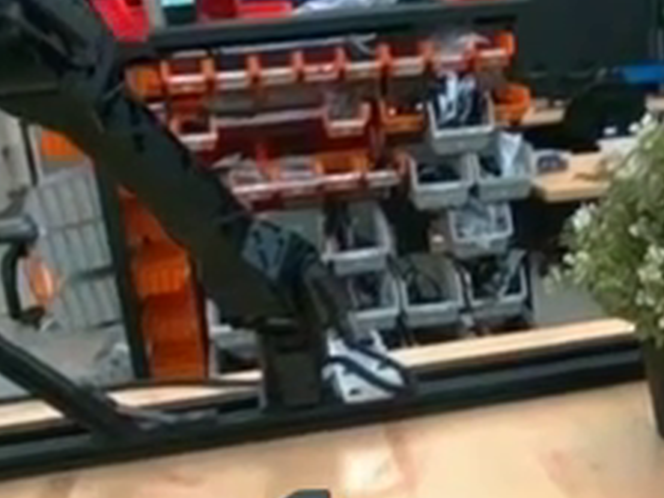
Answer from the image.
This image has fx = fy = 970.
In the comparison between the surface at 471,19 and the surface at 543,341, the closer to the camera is the surface at 543,341.
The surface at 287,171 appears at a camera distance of 2.31 metres.
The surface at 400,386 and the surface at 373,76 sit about 1.59 metres from each other.
